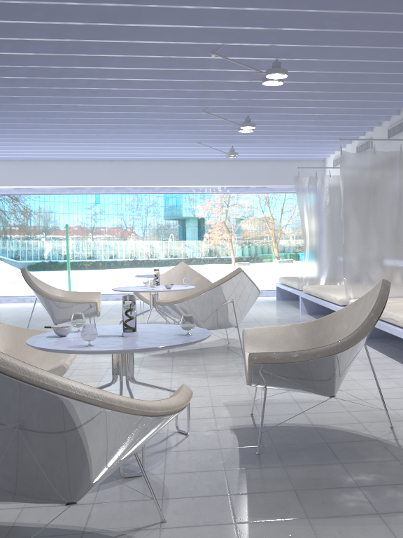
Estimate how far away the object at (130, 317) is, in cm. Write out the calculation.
Edge pixels: (128, 294), (128, 335)
Physical size ≈ 18.8 cm
Size in pixels = 335 − 294 = 41 px
Focal length ≈ 620 px
Distance from the camera = focal length × physical size ÷ size in pixels = 620 × 18.8 ÷ 41 = 284.3 cm
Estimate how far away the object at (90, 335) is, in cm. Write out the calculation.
Edge pixels: (89, 322), (89, 346)
Physical size ≈ 9.6 cm
Size in pixels = 346 − 322 = 24 px
Distance from the camera = focal length × physical size ÷ size in pixels = 620 × 9.6 ÷ 24 = 248.0 cm
